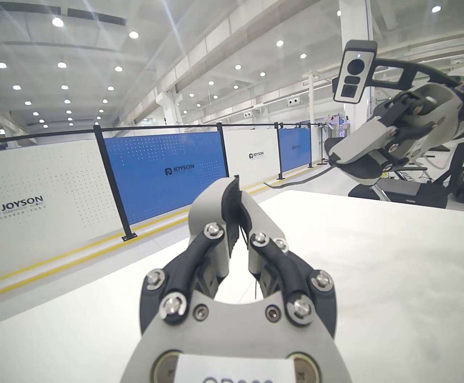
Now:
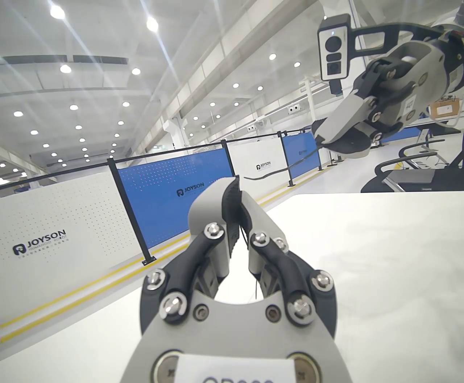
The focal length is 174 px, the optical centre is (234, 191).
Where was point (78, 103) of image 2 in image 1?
[67, 61]
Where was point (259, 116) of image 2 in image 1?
[257, 104]
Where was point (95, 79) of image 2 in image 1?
[88, 37]
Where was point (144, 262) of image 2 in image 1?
[124, 238]
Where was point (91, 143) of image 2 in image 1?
[76, 106]
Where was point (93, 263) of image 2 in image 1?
[70, 234]
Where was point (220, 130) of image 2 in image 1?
[216, 112]
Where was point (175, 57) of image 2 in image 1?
[179, 25]
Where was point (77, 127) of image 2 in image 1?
[63, 87]
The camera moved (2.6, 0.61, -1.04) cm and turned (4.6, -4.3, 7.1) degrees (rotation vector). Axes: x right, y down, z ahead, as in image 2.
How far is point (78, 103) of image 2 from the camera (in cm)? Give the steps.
Same point in image 1: (67, 61)
Lens distortion: too large to triangulate
Estimated depth ≈ 387.8 cm
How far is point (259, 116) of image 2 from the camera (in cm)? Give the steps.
Same point in image 1: (257, 104)
Lens distortion: small
Without the rotation = (257, 104) rotated by (-4.6, 4.3, -7.1) degrees = (259, 117)
Parallax in y = 117 - 116 = 1 px, too small to triangulate
Estimated depth ≈ 569.3 cm
